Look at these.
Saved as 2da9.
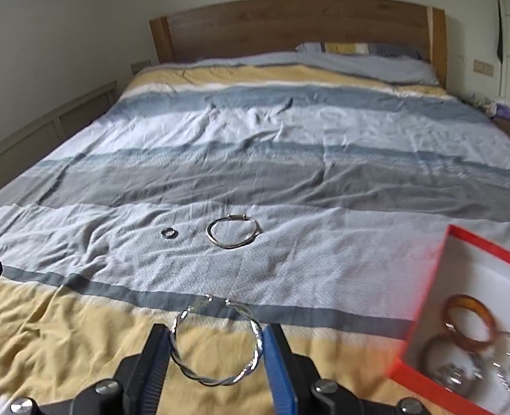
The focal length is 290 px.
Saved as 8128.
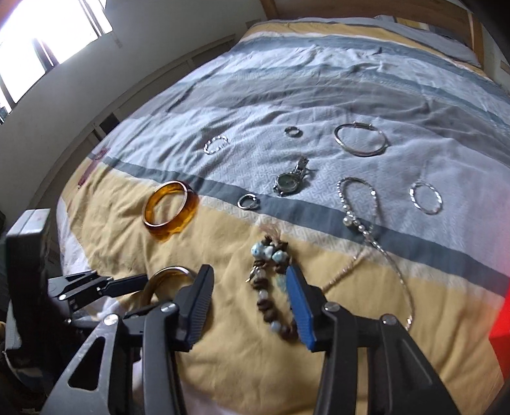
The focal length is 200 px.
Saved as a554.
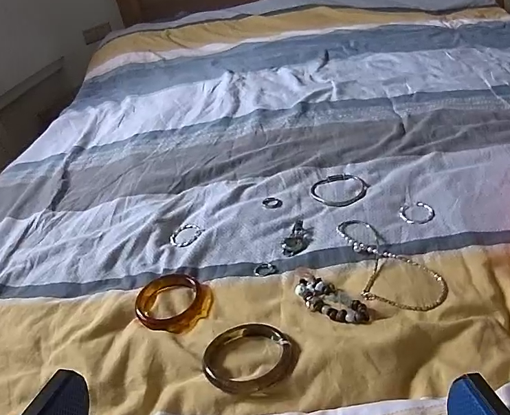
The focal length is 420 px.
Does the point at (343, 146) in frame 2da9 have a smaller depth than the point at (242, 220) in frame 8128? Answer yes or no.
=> no
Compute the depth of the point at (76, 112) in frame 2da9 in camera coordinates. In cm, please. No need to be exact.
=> 165 cm
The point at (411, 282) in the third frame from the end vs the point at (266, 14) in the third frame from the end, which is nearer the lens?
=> the point at (411, 282) in the third frame from the end
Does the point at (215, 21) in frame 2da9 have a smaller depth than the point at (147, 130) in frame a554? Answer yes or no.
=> no
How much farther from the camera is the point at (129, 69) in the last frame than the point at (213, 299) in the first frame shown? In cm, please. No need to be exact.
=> 113 cm
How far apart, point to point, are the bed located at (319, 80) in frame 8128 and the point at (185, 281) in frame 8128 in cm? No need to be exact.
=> 42 cm
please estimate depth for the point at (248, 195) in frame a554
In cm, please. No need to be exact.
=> 58 cm
